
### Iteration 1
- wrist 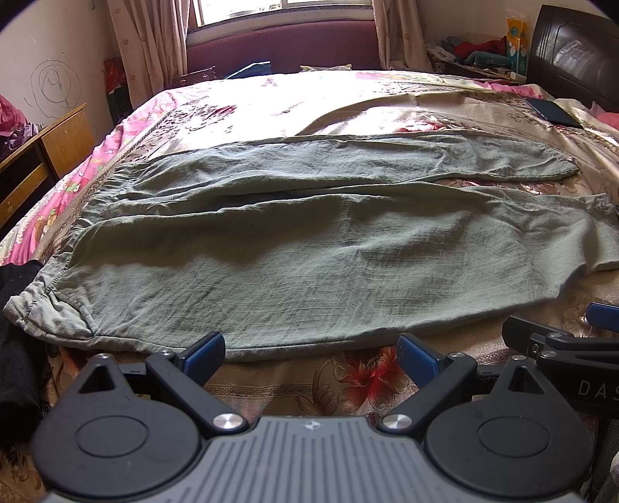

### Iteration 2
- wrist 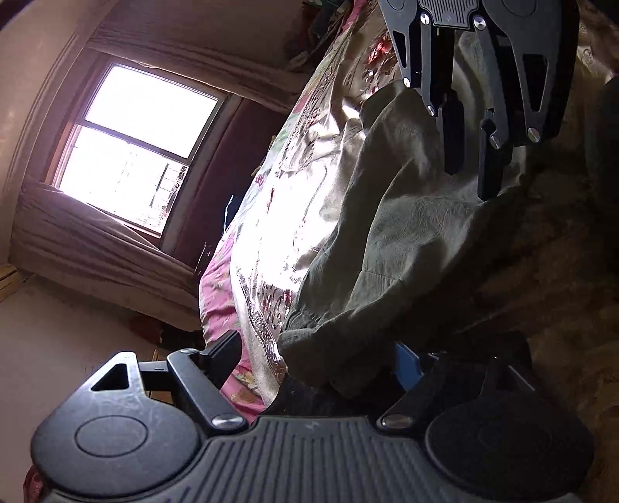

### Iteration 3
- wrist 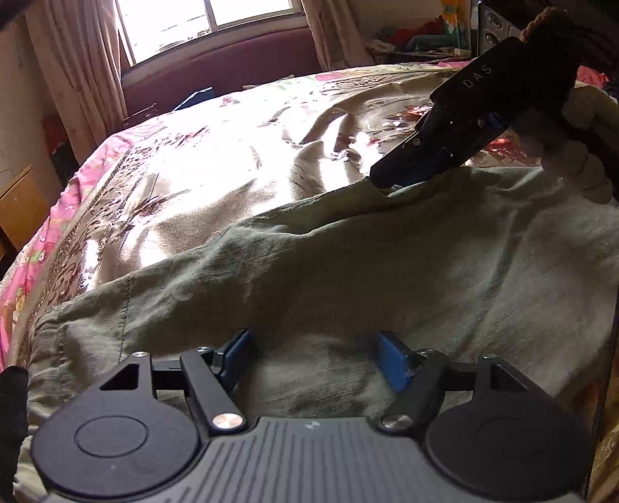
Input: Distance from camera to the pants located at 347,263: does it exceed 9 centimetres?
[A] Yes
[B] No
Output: A
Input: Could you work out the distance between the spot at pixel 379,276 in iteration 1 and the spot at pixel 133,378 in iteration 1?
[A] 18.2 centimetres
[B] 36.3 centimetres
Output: A
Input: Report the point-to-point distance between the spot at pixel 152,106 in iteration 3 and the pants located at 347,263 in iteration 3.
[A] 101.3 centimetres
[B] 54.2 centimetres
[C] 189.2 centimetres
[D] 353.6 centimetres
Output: C
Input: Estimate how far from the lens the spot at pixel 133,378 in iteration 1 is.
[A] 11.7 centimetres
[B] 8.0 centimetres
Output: B
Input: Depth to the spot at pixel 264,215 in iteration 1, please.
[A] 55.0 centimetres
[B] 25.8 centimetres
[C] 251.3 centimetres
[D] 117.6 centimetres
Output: B
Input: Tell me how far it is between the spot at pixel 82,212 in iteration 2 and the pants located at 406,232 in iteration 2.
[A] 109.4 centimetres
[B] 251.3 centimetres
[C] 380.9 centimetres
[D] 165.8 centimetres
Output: B
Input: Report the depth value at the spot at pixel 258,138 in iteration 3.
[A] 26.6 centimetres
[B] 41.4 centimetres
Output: B
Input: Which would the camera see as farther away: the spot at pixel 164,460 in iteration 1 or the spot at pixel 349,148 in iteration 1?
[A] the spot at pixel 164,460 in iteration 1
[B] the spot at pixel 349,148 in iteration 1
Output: B
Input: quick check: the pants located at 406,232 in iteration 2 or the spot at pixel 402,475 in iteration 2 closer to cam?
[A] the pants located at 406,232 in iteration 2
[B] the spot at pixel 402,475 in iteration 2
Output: B
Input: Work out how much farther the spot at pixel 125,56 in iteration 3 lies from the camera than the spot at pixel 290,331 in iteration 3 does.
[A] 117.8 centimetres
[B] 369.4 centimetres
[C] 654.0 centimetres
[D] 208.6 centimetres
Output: A
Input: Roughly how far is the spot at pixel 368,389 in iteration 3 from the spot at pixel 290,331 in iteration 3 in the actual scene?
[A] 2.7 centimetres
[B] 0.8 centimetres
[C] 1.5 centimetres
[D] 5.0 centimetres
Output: D
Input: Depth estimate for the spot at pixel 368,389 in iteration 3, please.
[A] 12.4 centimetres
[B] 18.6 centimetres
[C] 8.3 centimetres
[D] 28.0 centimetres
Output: A
